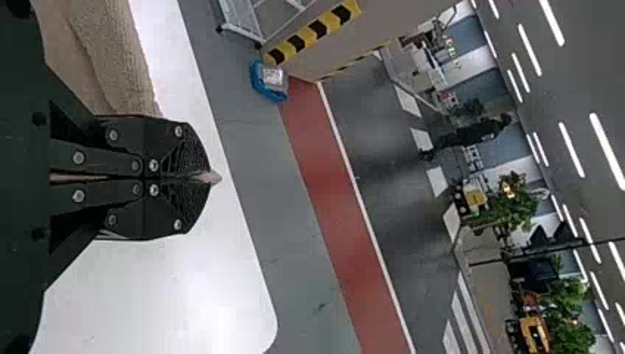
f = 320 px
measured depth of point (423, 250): 4.37 meters
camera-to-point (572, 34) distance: 4.49 meters
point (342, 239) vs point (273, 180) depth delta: 0.51 meters
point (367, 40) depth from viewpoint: 2.55 meters
